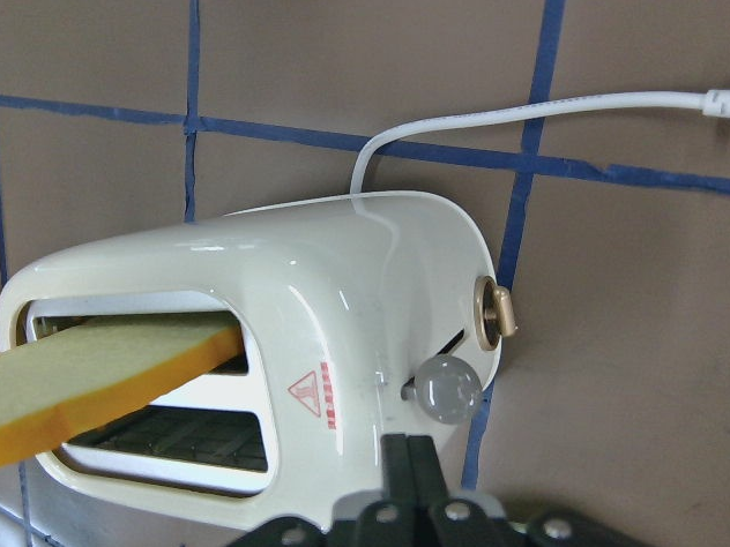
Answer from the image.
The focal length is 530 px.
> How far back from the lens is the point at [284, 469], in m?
0.203m
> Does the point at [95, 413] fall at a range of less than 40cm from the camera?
yes
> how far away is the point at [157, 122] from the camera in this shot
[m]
0.408m
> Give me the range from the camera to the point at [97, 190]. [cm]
45.3cm
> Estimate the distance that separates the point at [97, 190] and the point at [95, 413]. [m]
0.327m
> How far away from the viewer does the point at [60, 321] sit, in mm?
266mm
